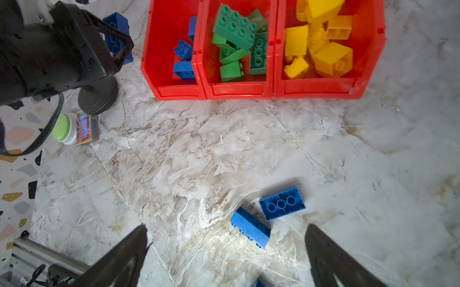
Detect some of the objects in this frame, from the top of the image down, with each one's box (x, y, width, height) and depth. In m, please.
- red plastic bin: [274, 0, 112, 99]; 0.202 m
- red plastic bin: [194, 0, 84, 100]; 0.262 m
- red plastic bin: [141, 0, 66, 101]; 0.348 m
- green toy brick: [213, 4, 44, 46]; 0.243 m
- green toy brick: [247, 9, 21, 24]; 0.301 m
- yellow toy brick: [326, 15, 26, 25]; 0.241 m
- yellow toy brick: [308, 24, 22, 34]; 0.265 m
- yellow toy brick: [284, 25, 25, 38]; 0.252 m
- green toy brick: [250, 32, 18, 43]; 0.286 m
- yellow toy brick: [314, 42, 39, 36]; 0.225 m
- yellow toy brick: [284, 57, 25, 22]; 0.250 m
- green toy brick: [220, 61, 24, 22]; 0.307 m

